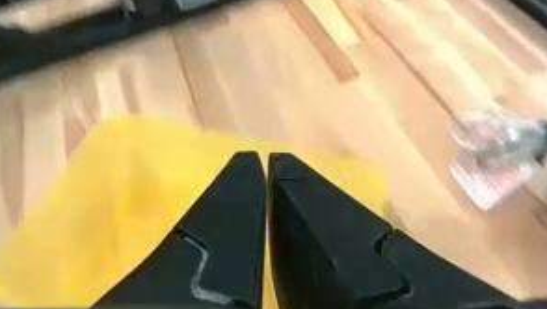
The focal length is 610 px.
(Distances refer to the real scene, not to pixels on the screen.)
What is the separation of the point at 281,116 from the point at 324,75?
6.9 centimetres

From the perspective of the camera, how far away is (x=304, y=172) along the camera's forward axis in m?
0.10

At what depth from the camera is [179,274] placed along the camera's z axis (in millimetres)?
66

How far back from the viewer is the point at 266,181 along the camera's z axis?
0.10 meters

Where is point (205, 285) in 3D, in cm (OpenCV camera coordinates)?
(-0.7, 1.3, 6.4)

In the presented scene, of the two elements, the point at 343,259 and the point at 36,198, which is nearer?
the point at 343,259

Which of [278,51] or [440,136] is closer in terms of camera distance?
[440,136]

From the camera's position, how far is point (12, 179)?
59.0 centimetres

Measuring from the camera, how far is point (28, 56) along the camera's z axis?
0.71 meters

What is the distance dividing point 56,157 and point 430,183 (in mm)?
359

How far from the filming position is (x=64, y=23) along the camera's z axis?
2.451ft

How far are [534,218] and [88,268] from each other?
0.35 meters

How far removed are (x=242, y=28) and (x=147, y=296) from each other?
0.66 metres

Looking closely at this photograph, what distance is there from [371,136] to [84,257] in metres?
0.27

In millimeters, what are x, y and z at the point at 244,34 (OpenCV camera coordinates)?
(-34, -140, 697)

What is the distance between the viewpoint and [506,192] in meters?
0.49

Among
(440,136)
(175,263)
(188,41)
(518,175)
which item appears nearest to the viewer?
(175,263)

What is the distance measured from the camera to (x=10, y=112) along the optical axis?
0.67 meters

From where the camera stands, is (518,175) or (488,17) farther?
(488,17)

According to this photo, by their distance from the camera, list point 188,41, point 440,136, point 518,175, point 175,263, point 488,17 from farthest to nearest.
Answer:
point 188,41 > point 488,17 > point 440,136 > point 518,175 > point 175,263

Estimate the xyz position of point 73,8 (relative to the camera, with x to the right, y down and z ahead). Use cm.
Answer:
(-27.6, -20.0, 79.8)

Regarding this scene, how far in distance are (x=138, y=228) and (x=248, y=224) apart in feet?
1.51

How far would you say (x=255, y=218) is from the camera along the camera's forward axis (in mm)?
81
